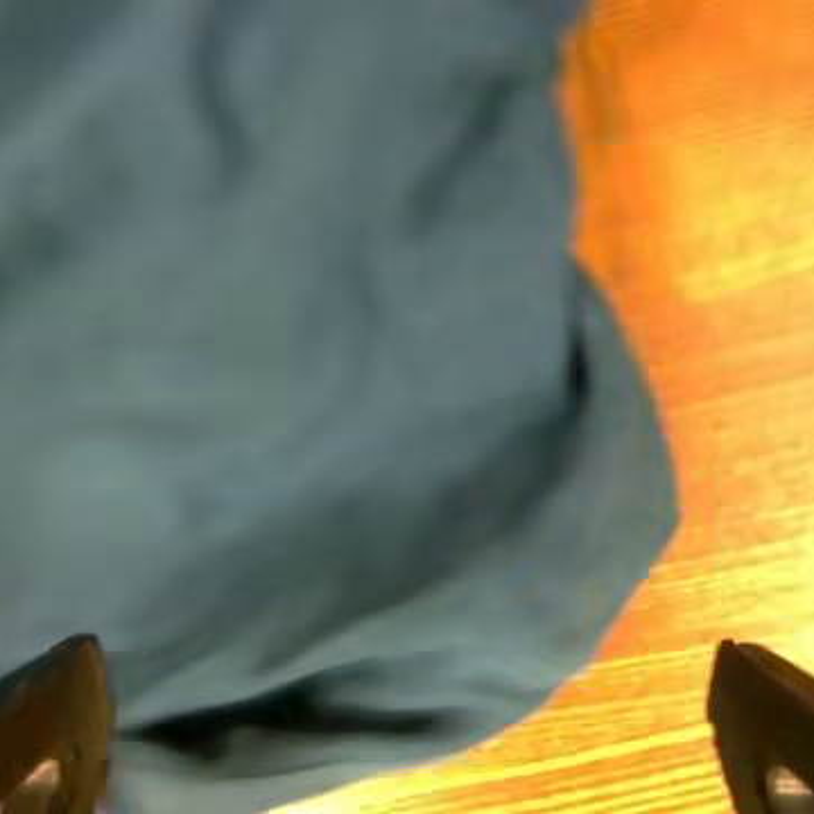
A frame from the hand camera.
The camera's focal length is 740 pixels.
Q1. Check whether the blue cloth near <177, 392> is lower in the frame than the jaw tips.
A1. no

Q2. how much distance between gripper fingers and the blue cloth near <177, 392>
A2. around 5.4 in

